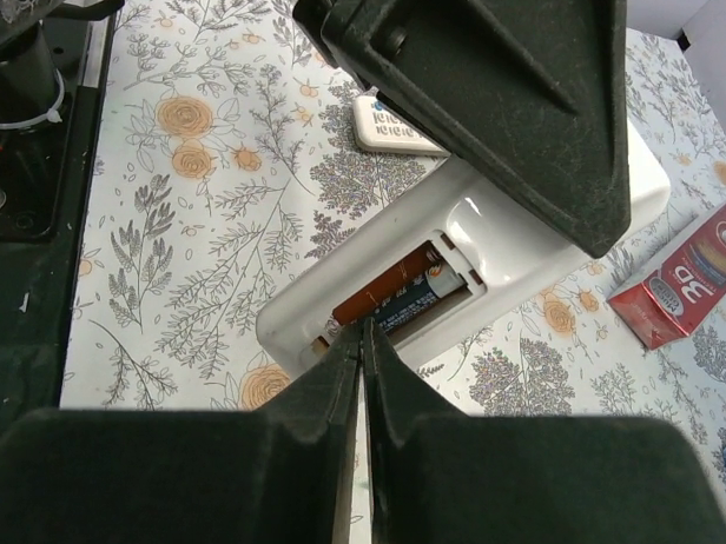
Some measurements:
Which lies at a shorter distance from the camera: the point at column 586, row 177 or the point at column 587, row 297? the point at column 586, row 177
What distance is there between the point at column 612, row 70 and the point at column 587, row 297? about 33.0 cm
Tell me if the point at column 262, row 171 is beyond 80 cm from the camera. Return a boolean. false
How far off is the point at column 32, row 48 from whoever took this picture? about 26.1 cm
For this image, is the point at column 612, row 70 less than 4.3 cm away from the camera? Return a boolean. false
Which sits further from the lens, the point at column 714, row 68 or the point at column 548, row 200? the point at column 714, row 68
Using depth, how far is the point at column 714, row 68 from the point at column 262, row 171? about 66.9 cm
